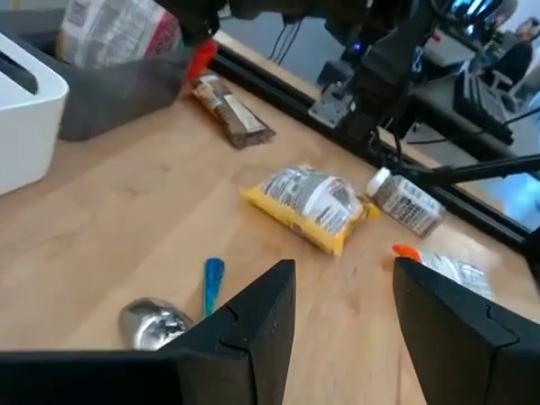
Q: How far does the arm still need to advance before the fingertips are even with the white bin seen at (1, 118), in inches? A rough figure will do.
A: about 5in
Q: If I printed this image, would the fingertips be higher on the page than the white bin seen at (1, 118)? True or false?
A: false
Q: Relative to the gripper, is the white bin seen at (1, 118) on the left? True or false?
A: true
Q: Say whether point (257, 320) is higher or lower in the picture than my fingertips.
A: lower
